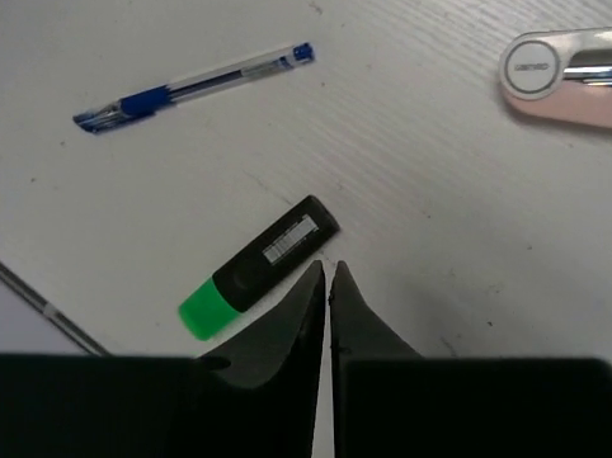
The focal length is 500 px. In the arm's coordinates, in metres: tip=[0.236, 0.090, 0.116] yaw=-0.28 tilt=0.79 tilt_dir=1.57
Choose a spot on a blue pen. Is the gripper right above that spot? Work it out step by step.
Blue pen: at (139, 107)
Where the gripper would land: (394, 221)
Offset right in the image ≈ -0.143 m
Offset up in the image ≈ 0.059 m
Image right, in the arm's axes = (cos(yaw), sin(yaw)) = (cos(-0.28), sin(-0.28)) = (0.961, -0.276)
Image up, in the arm's axes = (-sin(yaw), cos(yaw)) = (0.276, 0.961)
Move = offset right × image right + offset up × image up = -0.143 × (0.961, -0.276) + 0.059 × (0.276, 0.961) = (-0.121, 0.096) m
New position = tip + move = (0.236, 0.090) + (-0.121, 0.096) = (0.115, 0.186) m
Length of the move = √((-0.121)² + 0.096²) = 0.154 m
Lined up (within 0.02 m)? 0.154 ≥ 0.02, so no
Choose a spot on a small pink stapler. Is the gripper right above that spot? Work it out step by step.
Small pink stapler: at (573, 76)
Where the gripper would land: (394, 221)
Offset right in the image ≈ 0.077 m
Offset up in the image ≈ 0.066 m
Image right, in the arm's axes = (cos(yaw), sin(yaw)) = (cos(-0.28), sin(-0.28)) = (0.961, -0.276)
Image up, in the arm's axes = (-sin(yaw), cos(yaw)) = (0.276, 0.961)
Move = offset right × image right + offset up × image up = 0.077 × (0.961, -0.276) + 0.066 × (0.276, 0.961) = (0.092, 0.042) m
New position = tip + move = (0.236, 0.090) + (0.092, 0.042) = (0.328, 0.132) m
Length of the move = √(0.092² + 0.042²) = 0.101 m
Lined up (within 0.02 m)? 0.101 ≥ 0.02, so no
